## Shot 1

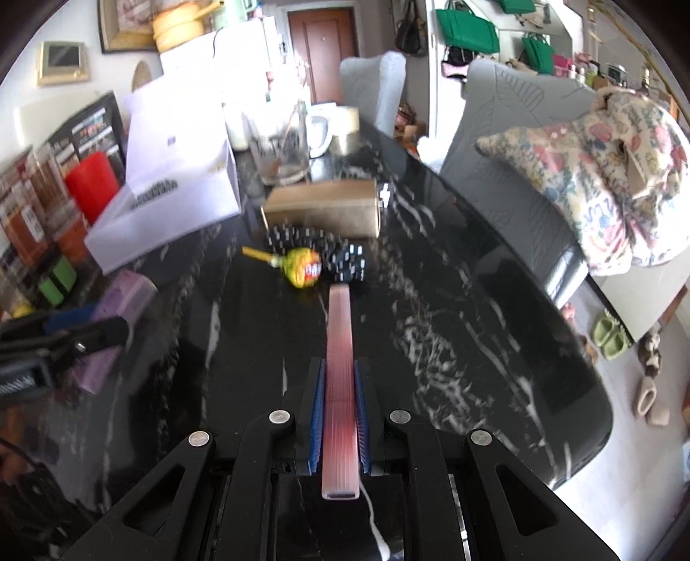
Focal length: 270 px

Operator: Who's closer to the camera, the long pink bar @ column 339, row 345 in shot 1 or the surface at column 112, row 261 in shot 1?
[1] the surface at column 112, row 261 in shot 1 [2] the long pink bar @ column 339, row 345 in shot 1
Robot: 2
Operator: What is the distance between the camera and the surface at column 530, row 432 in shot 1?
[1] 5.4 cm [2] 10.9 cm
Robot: 2
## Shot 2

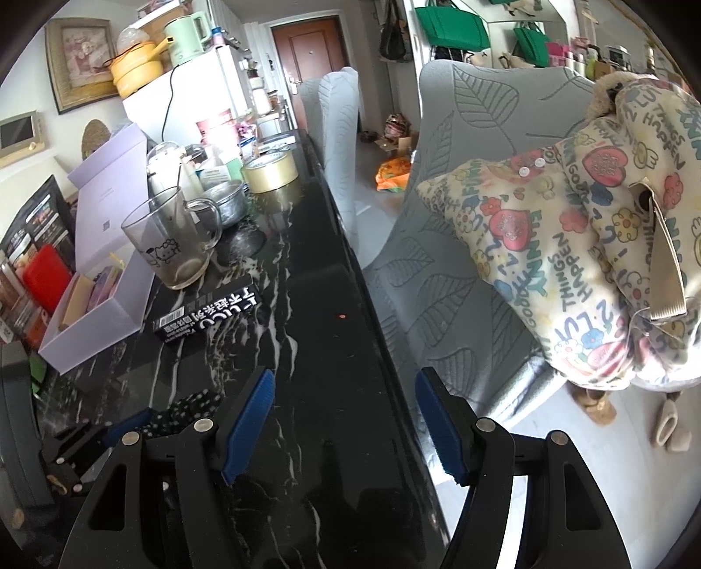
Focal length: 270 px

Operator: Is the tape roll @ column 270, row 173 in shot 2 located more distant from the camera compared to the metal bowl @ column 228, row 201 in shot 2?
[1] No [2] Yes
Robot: 2
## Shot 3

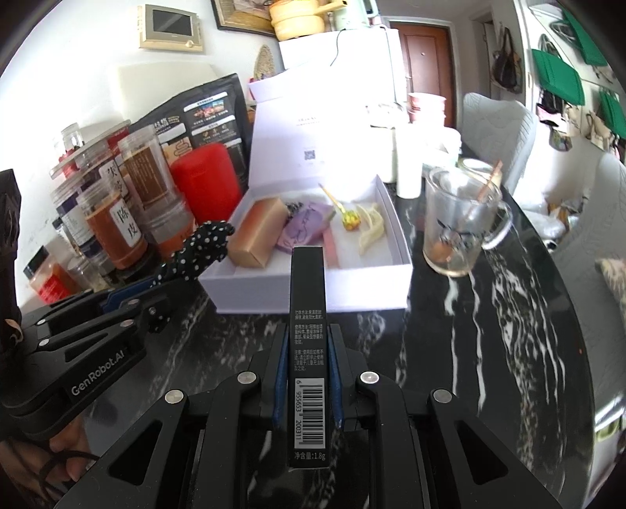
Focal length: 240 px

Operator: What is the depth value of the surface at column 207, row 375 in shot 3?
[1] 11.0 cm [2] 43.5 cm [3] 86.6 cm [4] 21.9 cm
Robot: 4
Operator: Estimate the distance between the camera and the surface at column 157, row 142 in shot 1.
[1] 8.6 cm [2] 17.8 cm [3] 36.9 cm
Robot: 3
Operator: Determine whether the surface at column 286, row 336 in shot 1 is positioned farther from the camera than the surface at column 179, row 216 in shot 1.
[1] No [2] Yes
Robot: 1
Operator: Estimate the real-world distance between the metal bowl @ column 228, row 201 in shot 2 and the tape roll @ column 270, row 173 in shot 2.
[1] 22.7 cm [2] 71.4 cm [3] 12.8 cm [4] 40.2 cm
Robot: 3
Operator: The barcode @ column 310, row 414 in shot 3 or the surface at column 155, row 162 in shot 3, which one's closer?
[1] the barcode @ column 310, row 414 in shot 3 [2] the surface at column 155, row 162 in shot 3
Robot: 1
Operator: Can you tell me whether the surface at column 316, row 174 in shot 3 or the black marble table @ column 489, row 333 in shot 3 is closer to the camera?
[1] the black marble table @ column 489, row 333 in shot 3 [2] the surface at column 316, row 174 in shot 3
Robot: 1
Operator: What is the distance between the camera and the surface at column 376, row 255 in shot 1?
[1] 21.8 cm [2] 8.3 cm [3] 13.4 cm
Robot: 1
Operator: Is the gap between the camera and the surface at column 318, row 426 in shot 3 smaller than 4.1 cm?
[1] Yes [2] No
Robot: 2
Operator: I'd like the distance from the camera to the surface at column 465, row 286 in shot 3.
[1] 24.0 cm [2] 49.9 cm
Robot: 1
